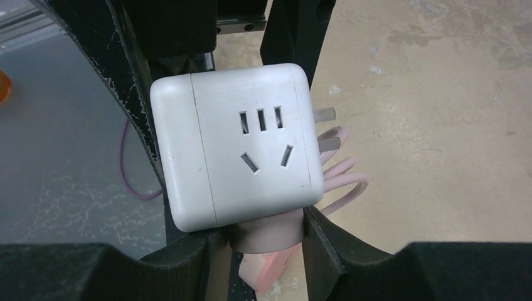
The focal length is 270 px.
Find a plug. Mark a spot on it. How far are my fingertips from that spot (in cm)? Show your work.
Where the fingertips would meet: at (267, 202), depth ≈ 14.8 cm
Plug: at (233, 115), depth ≈ 9.5 cm
Ahead = object depth - fingertip depth = 9.5 - 14.8 = -5.3 cm
Right of the fingertips ≈ -1.1 cm
Down from the fingertips ≈ -4.0 cm
Total distance = √(ahead² + right² + down²) = √((-5.3)² + (-1.1)² + (-4.0)²) = 6.7 cm
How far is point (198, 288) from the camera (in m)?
0.071
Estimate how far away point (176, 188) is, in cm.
9.1
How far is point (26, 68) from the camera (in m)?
0.577
